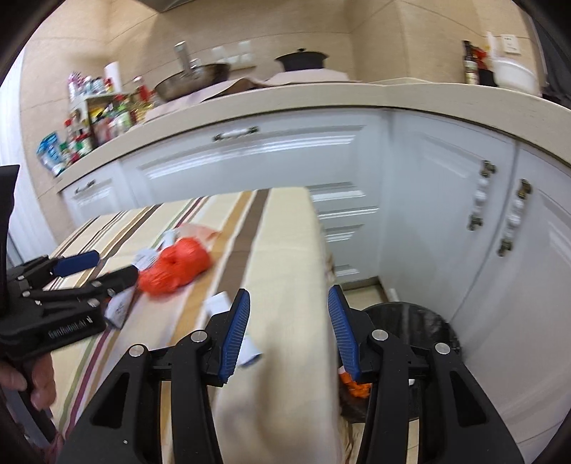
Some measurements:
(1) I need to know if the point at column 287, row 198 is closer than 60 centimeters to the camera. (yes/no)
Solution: Yes.
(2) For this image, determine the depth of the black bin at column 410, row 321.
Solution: 40.9 centimeters.
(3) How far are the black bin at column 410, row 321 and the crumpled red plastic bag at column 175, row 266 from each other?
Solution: 46.7 centimeters.
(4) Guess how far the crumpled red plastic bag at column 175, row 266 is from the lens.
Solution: 22.1 centimeters.
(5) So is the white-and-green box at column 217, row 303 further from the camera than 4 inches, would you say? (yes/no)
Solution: Yes.
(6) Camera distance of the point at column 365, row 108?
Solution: 47.7 centimeters.
